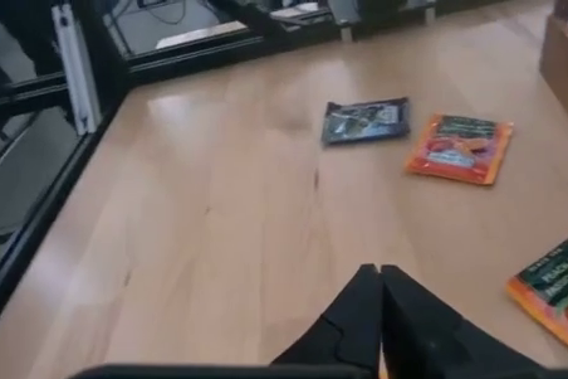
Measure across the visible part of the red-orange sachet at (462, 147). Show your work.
Physical span ≈ 6.3 cm
Opposite edges: (420, 140), (503, 155)
Span in the image = √((503 − 420)² + (155 − 140)²) = 84 px
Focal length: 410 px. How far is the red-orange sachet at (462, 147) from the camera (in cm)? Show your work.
Depth = focal length × physical span / span in the image = 410 × 6.3 / 84 = 30.8 cm
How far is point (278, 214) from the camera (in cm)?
29.6
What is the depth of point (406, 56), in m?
0.453
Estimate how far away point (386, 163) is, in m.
0.317
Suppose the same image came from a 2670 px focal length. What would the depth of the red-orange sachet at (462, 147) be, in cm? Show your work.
Depth = focal length × physical span / span in the image = 2670 × 6.3 / 84 = 200.2 cm
